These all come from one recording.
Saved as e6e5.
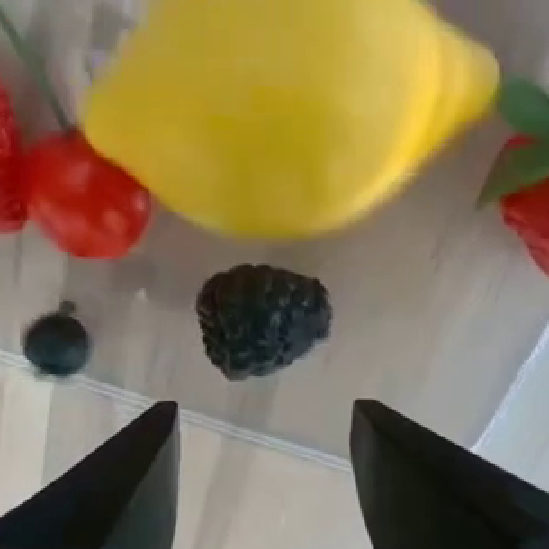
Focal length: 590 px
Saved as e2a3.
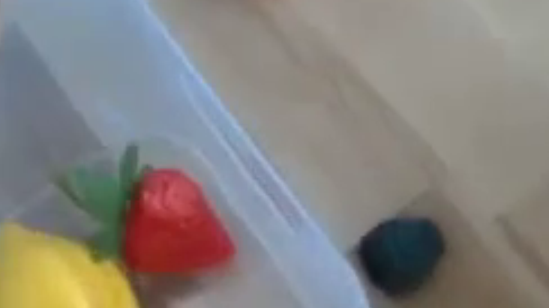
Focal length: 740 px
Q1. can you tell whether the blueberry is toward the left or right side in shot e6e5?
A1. left

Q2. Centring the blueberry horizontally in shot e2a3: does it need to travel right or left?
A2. left

